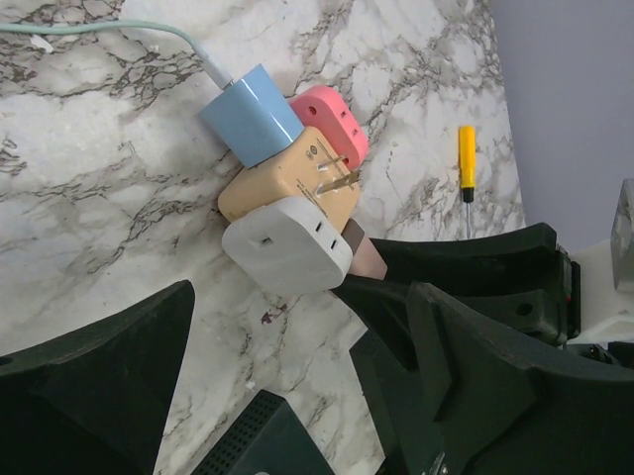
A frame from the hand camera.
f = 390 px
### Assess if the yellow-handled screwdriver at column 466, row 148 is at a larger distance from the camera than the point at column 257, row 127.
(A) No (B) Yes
(B) Yes

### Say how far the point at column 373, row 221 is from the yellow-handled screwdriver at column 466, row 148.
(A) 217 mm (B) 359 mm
(A) 217 mm

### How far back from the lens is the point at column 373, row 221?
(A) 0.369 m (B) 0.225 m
(A) 0.369 m

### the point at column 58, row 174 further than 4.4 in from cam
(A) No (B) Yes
(B) Yes

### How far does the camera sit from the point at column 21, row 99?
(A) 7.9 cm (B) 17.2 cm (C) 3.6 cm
(B) 17.2 cm

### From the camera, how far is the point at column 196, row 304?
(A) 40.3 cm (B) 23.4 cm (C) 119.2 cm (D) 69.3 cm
(B) 23.4 cm

